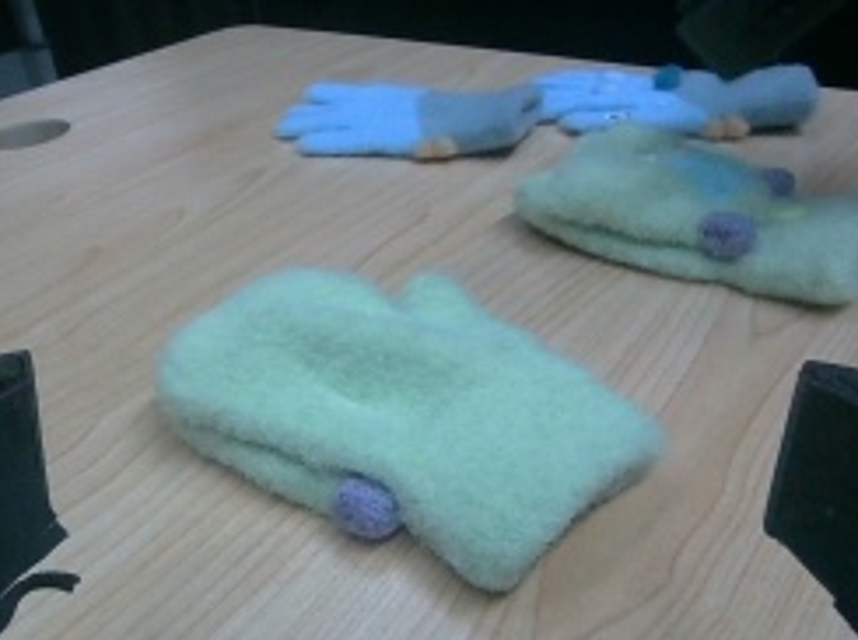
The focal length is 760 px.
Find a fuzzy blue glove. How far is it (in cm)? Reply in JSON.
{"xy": [355, 120], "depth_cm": 37.5}
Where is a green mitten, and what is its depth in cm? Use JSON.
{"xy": [383, 403], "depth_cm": 18.0}
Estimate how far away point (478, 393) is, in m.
0.175
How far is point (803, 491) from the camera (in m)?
0.083
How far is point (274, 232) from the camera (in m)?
0.300
